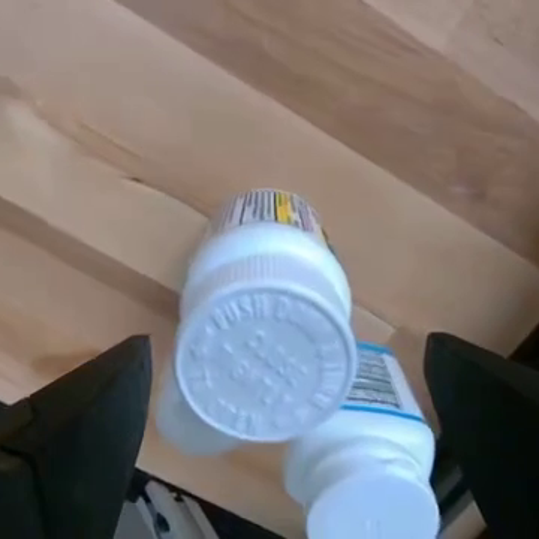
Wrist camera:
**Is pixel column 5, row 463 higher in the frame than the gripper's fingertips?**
no

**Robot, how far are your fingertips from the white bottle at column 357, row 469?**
roughly 5 centimeters

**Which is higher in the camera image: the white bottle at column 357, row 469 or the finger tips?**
the finger tips

